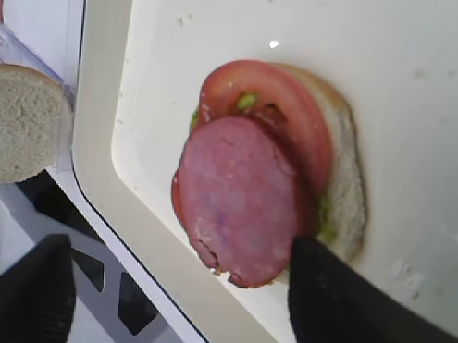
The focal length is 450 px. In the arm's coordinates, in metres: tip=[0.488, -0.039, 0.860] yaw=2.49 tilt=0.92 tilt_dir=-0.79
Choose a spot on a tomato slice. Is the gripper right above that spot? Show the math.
Tomato slice: pixel (283, 105)
Where the gripper would land: (305, 219)
Gap right in the picture ≈ -0.015 m
Gap up in the picture ≈ 0.035 m
Picture right, in the arm's axes = (cos(yaw), sin(yaw)) = (cos(2.49), sin(2.49)) = (-0.795, 0.606)
Picture up, in the arm's axes = (-sin(yaw), cos(yaw)) = (-0.606, -0.795)
Move = gap right × picture right + gap up × picture up = -0.015 × (-0.795, 0.606) + 0.035 × (-0.606, -0.795) = (-0.009, -0.037) m
Goal = tip + move = (0.488, -0.039) + (-0.009, -0.037) = (0.479, -0.076) m
Distance to move = √((-0.009)² + (-0.037)²) = 0.038 m
Lined up (within 0.02 m)? 0.038 ≥ 0.02, so no
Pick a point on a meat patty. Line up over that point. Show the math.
Meat patty: pixel (241, 196)
Where the gripper would land: (305, 219)
Gap right in the picture ≈ -0.022 m
Gap up in the picture ≈ 0.002 m
Picture right, in the arm's axes = (cos(yaw), sin(yaw)) = (cos(2.49), sin(2.49)) = (-0.795, 0.606)
Picture up, in the arm's axes = (-sin(yaw), cos(yaw)) = (-0.606, -0.795)
Move = gap right × picture right + gap up × picture up = -0.022 × (-0.795, 0.606) + 0.002 × (-0.606, -0.795) = (0.016, -0.015) m
Goal = tip + move = (0.488, -0.039) + (0.016, -0.015) = (0.504, -0.054) m
Distance to move = √(0.016² + (-0.015)²) = 0.022 m
Lined up already (within 0.02 m)? 0.022 ≥ 0.02, so no
